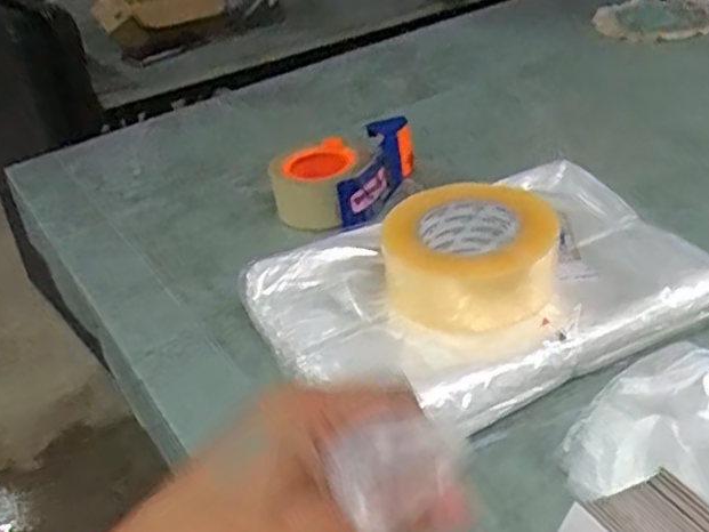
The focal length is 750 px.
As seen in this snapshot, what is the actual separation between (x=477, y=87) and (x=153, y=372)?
611 millimetres

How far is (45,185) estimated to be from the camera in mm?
1024

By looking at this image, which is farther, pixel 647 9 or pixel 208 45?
pixel 208 45

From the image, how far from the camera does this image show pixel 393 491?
9.06 inches

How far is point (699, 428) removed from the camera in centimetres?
41.0

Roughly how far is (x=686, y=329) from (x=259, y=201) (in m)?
0.455

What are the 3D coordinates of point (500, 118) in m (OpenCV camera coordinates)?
(0.186, -0.188, 0.942)

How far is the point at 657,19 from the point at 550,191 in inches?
26.03

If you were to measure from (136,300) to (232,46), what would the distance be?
1328 millimetres

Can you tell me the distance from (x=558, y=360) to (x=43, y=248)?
2.307ft

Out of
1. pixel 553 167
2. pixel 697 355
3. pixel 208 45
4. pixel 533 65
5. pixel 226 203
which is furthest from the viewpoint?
pixel 208 45

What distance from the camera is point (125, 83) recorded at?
1.726 meters

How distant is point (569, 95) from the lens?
37.85 inches

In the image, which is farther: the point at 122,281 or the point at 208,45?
the point at 208,45

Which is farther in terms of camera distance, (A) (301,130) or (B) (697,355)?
(A) (301,130)

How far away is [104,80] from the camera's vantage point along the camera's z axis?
5.483 feet

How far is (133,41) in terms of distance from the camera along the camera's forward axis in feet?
6.978

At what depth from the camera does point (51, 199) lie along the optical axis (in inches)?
38.31

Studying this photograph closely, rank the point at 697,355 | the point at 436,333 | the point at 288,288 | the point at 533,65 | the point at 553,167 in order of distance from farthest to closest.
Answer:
the point at 533,65, the point at 553,167, the point at 288,288, the point at 436,333, the point at 697,355

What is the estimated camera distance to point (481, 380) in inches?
19.95

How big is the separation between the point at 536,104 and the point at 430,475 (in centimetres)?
80.7

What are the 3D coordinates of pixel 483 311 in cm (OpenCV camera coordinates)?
(9.6, 3.3, 55.0)

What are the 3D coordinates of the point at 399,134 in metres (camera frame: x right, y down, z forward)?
(0.048, -0.143, 0.806)
